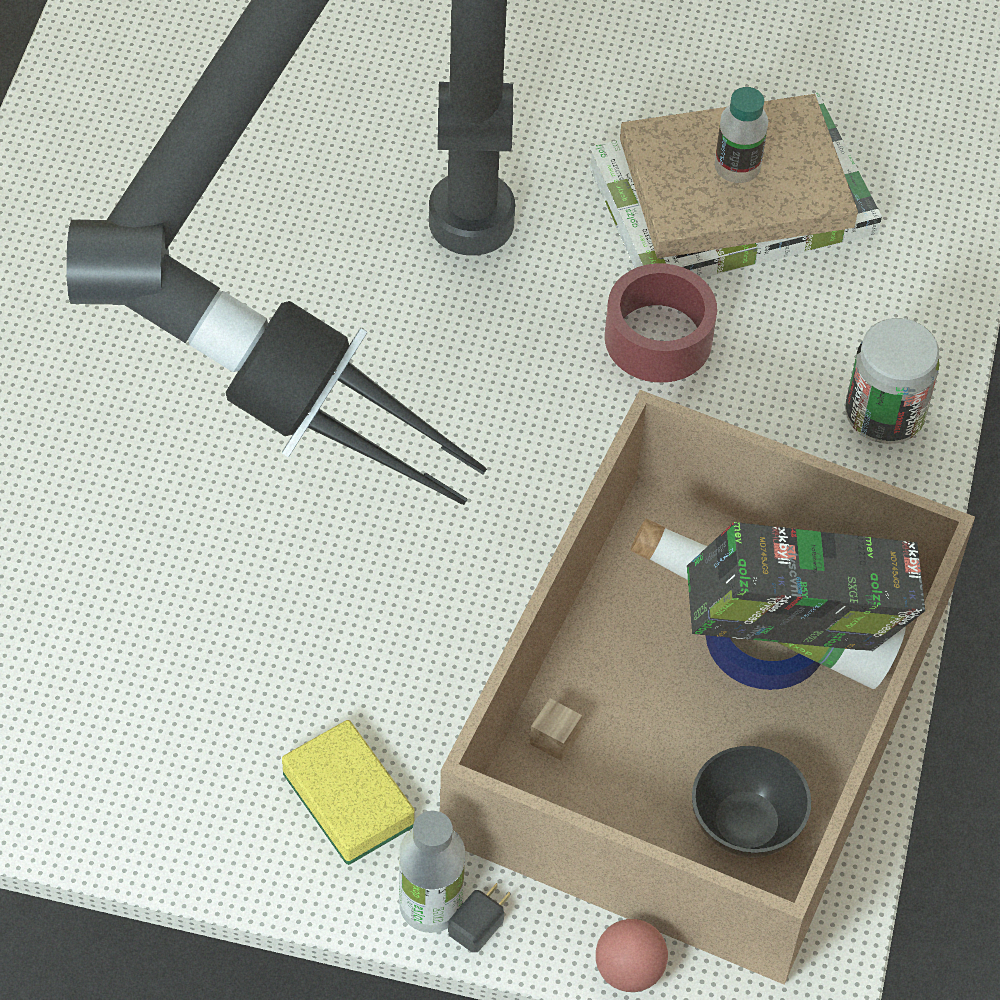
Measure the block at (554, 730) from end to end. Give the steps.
Actual span: about 4.1 cm
Edge pixels: (544, 751), (567, 708)
Span in the image = sqrt((567 - 544)^2 + (751 - 708)^2) = 49 px
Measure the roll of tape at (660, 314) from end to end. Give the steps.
Actual span: about 10.9 cm
Edge pixels: (651, 381), (668, 264)
Span in the image = sqrt((668 - 651)^2 + (381 - 264)^2) = 118 px
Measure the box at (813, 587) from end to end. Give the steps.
Actual span: about 18.7 cm
Edge pixels: (687, 575), (923, 598)
Span in the image = sqrt((923 - 687)^2 + (598 - 575)^2) = 237 px
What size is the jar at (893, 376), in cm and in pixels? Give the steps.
Actual span: about 11.4 cm
Edge pixels: (877, 441), (908, 319)
Span in the image = sqrt((908 - 877)^2 + (441 - 319)^2) = 126 px
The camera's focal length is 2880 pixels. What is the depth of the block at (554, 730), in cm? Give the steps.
Distance from the camera = focal length * actual span / span in the image = 2880 * 4.1 / 49 = 241.0 cm
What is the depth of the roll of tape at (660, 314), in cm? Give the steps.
Distance from the camera = focal length * actual span / span in the image = 2880 * 10.9 / 118 = 266.0 cm
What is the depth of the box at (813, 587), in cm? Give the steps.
Distance from the camera = focal length * actual span / span in the image = 2880 * 18.7 / 237 = 227.2 cm
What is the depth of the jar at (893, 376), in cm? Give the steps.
Distance from the camera = focal length * actual span / span in the image = 2880 * 11.4 / 126 = 260.6 cm
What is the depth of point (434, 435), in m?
2.059
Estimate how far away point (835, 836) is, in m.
2.210
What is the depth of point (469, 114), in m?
2.517
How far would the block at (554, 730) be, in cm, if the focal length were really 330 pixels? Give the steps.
Distance from the camera = focal length * actual span / span in the image = 330 * 4.1 / 49 = 27.6 cm
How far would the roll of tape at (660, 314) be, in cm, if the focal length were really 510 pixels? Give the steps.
Distance from the camera = focal length * actual span / span in the image = 510 * 10.9 / 118 = 47.1 cm
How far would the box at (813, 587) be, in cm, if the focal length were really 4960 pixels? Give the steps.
Distance from the camera = focal length * actual span / span in the image = 4960 * 18.7 / 237 = 391.4 cm
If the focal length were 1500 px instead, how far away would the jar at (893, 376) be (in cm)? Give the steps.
Distance from the camera = focal length * actual span / span in the image = 1500 * 11.4 / 126 = 135.7 cm
